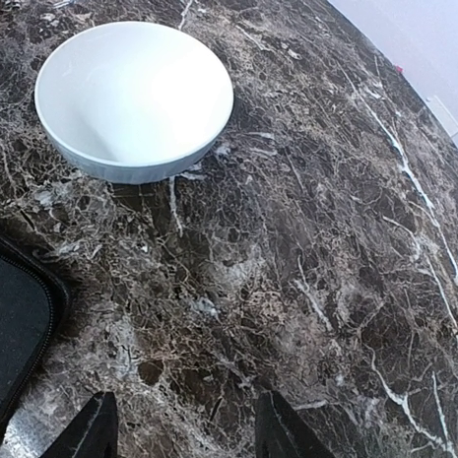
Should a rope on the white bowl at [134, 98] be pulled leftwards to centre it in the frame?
no

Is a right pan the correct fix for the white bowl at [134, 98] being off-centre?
no

